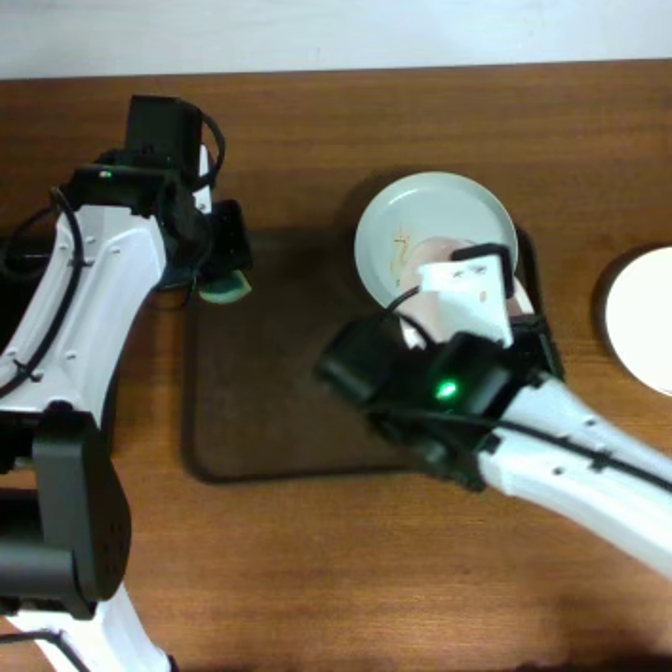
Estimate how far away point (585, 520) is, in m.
0.486
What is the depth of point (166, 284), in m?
0.792
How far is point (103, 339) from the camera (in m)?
0.534
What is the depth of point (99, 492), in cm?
48.3
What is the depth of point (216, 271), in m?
0.790
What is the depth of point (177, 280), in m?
0.791
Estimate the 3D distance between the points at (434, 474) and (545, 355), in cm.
15.9
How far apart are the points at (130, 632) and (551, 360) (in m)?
0.357
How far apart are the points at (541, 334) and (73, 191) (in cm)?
34.5
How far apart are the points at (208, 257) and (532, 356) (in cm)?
30.8
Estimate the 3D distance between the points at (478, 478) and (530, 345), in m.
0.148
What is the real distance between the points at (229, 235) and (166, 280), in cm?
7.1
